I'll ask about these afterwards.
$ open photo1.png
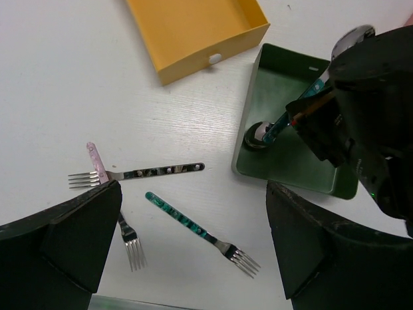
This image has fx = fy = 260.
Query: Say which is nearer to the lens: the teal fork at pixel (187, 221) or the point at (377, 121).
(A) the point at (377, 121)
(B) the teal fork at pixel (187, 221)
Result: (A)
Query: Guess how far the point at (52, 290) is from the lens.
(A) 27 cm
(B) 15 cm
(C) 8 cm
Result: (C)
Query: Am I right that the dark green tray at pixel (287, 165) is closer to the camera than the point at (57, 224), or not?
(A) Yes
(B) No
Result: (B)
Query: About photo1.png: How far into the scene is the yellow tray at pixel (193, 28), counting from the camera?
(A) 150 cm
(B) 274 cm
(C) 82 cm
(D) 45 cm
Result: (D)
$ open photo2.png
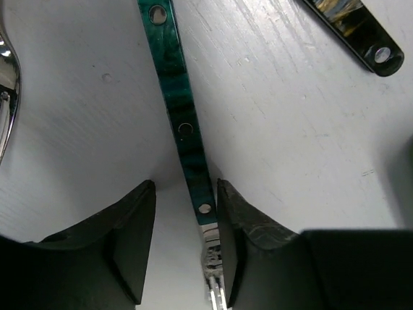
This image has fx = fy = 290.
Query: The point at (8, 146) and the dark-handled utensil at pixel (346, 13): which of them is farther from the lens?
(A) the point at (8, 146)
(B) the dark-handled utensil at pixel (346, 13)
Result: (A)
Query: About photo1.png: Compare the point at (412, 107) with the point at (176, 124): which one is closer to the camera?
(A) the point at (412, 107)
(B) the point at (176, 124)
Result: (A)
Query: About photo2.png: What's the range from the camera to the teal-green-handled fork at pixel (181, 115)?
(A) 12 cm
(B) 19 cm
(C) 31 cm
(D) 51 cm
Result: (A)
